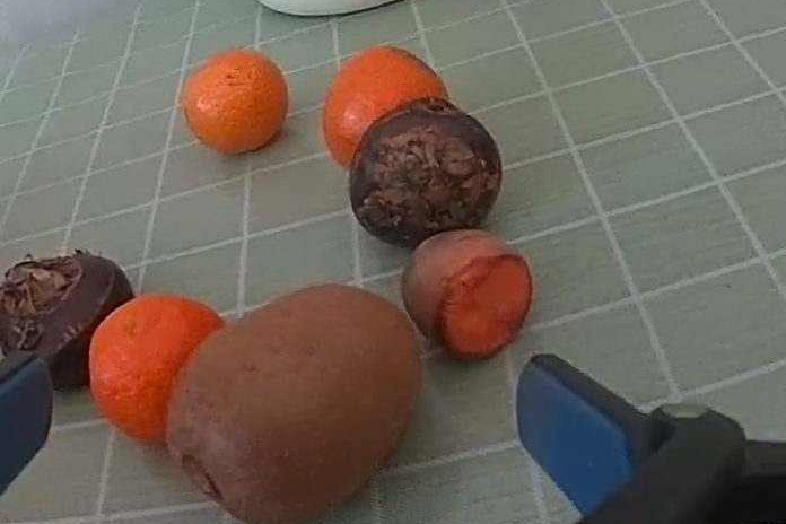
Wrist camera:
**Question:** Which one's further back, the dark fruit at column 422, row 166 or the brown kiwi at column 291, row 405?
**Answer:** the dark fruit

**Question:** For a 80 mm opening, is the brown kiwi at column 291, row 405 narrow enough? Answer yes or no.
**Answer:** yes

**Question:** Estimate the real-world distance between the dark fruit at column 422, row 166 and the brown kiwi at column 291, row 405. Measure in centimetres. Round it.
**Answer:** 9 cm

